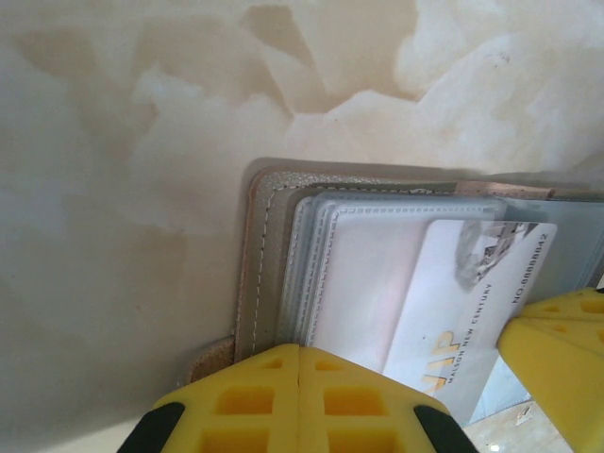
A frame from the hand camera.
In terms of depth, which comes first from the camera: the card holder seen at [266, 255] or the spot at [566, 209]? The card holder seen at [266, 255]
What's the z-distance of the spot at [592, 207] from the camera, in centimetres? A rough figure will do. 13 centimetres
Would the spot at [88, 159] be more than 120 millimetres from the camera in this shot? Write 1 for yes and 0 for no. 0
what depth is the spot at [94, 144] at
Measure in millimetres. 63 millimetres
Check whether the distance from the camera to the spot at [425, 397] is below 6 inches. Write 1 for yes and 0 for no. 1
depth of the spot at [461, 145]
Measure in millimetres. 103 millimetres
